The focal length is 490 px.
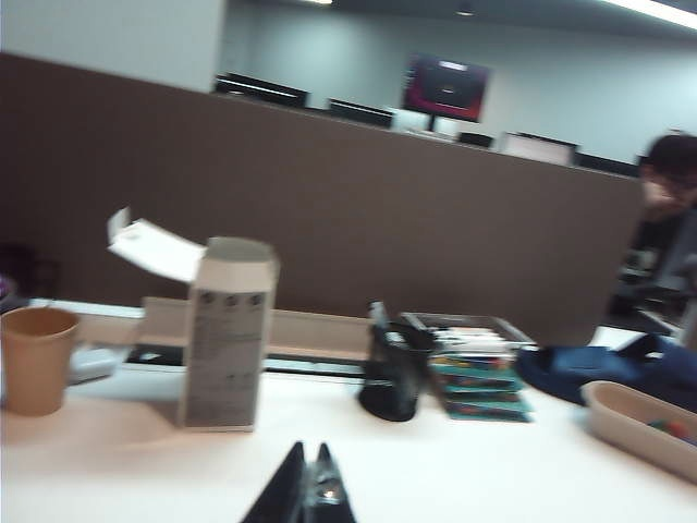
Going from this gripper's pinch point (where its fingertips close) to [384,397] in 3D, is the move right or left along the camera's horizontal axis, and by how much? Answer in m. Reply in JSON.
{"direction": "right", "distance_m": 0.044}

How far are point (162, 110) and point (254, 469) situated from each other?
47.4cm

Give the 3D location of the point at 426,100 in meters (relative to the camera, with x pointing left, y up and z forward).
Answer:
(-0.569, 1.344, 4.110)

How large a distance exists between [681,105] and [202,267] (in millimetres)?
4757

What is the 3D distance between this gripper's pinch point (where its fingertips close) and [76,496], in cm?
42.8

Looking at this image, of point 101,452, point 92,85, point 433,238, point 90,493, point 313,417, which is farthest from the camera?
point 433,238

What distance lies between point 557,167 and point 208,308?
0.590 metres

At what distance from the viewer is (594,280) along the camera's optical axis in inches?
34.59

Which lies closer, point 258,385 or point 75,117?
point 258,385

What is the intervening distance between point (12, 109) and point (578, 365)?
879mm

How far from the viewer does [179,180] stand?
2.301 ft

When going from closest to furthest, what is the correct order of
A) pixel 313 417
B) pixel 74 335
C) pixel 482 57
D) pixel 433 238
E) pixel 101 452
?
1. pixel 101 452
2. pixel 74 335
3. pixel 313 417
4. pixel 433 238
5. pixel 482 57

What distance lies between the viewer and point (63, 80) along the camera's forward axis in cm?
63.7

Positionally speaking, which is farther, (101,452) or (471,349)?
(471,349)

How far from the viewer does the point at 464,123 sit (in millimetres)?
4229

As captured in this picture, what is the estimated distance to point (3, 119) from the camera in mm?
639

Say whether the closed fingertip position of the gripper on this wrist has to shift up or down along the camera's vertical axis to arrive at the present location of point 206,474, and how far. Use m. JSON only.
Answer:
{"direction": "down", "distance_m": 0.164}

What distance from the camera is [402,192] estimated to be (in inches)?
29.96

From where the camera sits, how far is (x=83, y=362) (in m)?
0.584

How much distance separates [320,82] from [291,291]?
3784 millimetres

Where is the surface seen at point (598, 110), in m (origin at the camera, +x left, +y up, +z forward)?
(-2.005, 1.269, 4.145)

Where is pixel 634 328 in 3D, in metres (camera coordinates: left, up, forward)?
(-0.681, -0.162, 1.225)

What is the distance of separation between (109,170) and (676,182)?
1.777 metres

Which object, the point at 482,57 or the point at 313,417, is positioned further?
the point at 482,57

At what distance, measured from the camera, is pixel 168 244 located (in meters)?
0.546

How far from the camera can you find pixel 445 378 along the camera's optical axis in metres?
0.685

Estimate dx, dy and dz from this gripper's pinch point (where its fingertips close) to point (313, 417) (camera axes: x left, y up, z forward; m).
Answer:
(0.044, -0.148, 0.499)
